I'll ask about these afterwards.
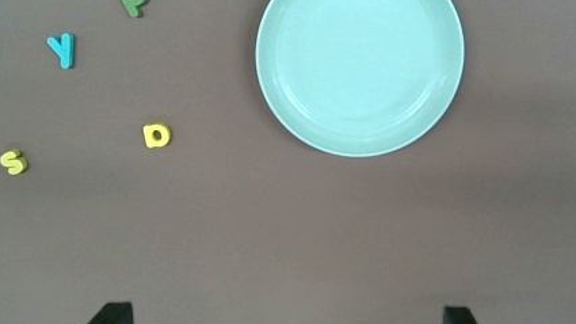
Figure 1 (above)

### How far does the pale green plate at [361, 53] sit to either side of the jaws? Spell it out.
Two inches to the right.

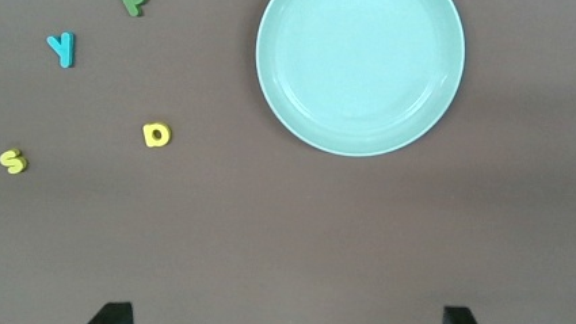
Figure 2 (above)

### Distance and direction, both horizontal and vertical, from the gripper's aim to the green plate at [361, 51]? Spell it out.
Two inches to the right, then four inches up.

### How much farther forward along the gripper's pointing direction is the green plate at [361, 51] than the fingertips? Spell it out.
Fourteen inches.

